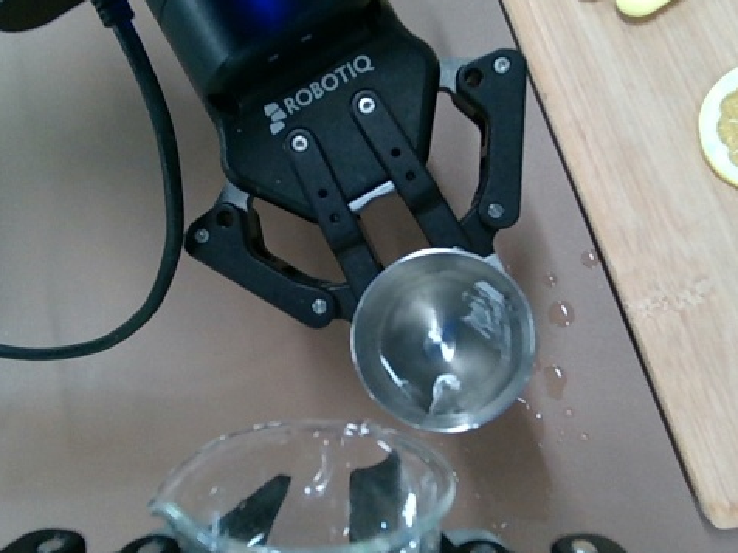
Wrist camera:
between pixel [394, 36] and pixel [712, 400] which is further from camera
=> Pixel [712, 400].
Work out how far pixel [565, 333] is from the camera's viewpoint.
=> 285 mm.
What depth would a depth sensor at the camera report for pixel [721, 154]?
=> 251 mm.
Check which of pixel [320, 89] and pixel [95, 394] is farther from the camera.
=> Pixel [95, 394].
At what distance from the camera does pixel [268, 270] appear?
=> 209 mm.
